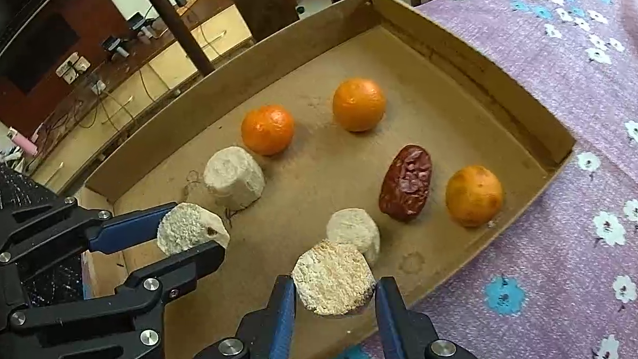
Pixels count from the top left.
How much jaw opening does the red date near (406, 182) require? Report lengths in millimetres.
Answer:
26 millimetres
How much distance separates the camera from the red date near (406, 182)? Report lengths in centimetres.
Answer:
17.2 centimetres
